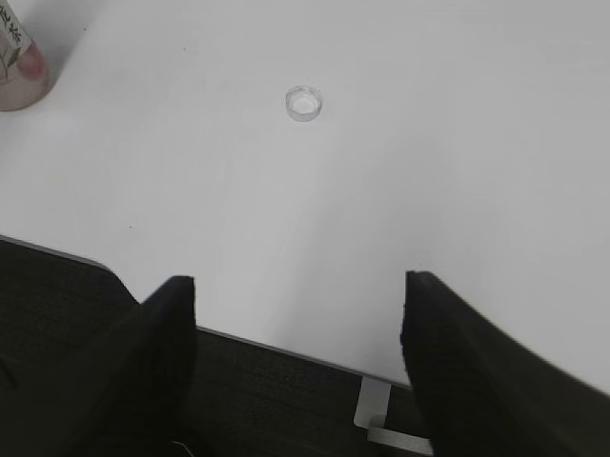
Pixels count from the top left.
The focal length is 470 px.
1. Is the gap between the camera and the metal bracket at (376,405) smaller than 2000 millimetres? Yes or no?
yes
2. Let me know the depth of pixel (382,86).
428 millimetres
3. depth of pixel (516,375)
74 millimetres
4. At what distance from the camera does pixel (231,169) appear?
384 millimetres
